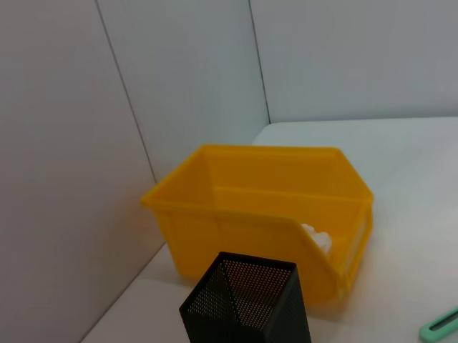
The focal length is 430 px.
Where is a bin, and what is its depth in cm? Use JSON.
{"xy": [265, 214], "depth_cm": 39.9}
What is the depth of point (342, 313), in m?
0.43
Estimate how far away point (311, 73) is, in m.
0.82
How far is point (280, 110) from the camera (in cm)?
88.2
